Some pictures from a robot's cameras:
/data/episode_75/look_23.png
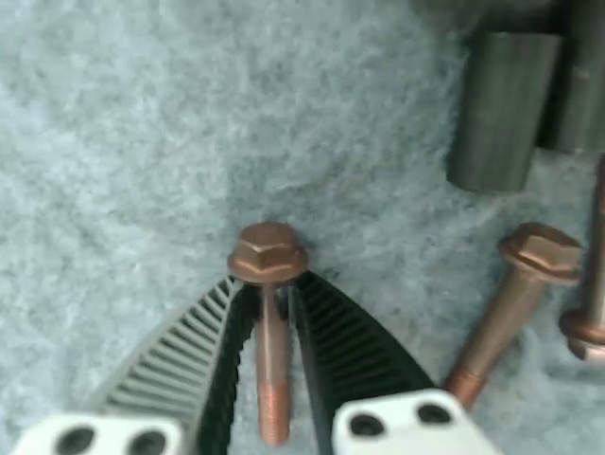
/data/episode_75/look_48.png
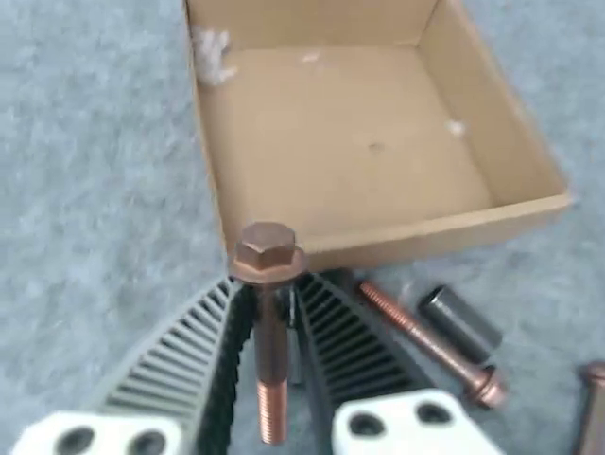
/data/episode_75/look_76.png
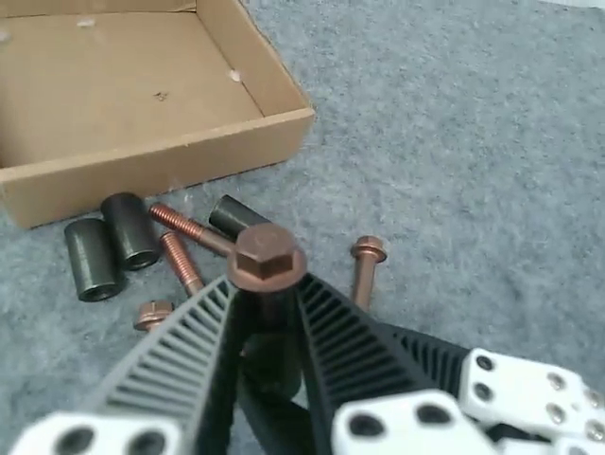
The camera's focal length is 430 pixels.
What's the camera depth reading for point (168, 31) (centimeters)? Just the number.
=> 29.2
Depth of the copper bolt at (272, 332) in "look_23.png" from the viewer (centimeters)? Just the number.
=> 11.6
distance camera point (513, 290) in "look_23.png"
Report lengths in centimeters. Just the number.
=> 11.5
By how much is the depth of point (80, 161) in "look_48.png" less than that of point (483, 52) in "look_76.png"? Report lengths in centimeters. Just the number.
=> 21.9
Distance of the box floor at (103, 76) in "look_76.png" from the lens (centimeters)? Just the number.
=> 25.3
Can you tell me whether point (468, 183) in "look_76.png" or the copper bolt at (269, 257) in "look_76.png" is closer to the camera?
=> copper bolt at (269, 257) in "look_76.png"
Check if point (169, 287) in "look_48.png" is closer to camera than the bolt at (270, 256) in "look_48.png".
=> No
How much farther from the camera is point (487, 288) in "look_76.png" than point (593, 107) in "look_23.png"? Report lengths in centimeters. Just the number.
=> 17.6
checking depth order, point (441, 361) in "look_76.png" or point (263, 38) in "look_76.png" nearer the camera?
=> point (441, 361) in "look_76.png"
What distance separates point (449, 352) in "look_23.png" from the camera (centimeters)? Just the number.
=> 13.1
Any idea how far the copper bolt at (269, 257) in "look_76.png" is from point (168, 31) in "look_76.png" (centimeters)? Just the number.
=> 24.9
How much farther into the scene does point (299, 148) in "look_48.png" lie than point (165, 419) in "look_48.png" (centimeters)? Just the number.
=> 15.4
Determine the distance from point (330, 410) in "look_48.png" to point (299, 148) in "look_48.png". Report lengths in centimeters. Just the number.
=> 16.6
